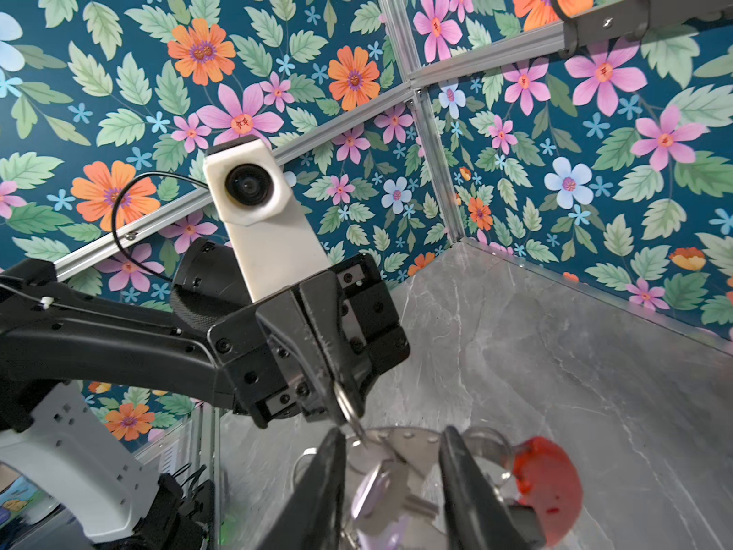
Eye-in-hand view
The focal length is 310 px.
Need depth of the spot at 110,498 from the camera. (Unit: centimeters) Somewhere near 37.7 cm.
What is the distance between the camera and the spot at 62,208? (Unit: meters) Looks like 0.563 m.
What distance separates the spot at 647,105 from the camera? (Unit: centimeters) Depth: 35.0 cm.
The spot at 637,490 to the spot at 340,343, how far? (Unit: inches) Looks like 16.2 in.
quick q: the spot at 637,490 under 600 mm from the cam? yes
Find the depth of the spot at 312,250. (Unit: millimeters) Somewhere near 196 mm.
